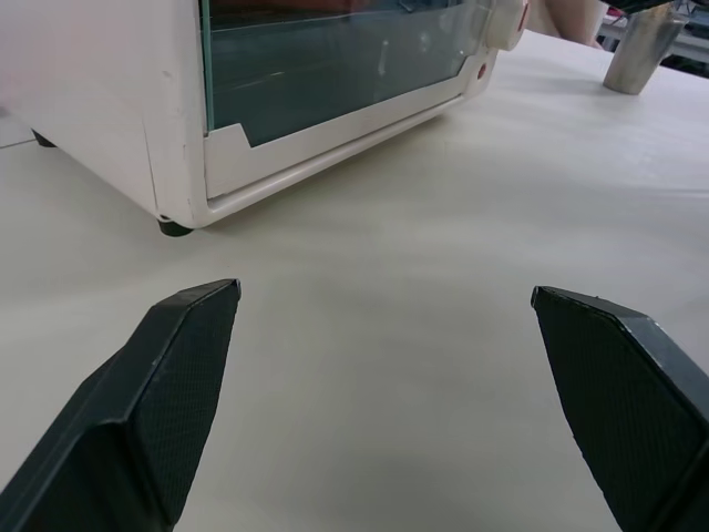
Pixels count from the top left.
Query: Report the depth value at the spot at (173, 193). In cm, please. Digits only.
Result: 19.0
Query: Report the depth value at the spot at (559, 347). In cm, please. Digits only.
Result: 9.1
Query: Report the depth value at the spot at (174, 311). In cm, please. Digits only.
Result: 7.4
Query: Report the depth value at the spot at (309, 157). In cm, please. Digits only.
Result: 24.5
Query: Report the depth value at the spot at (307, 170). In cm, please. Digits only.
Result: 24.1
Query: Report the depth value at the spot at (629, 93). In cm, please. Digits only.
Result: 50.6
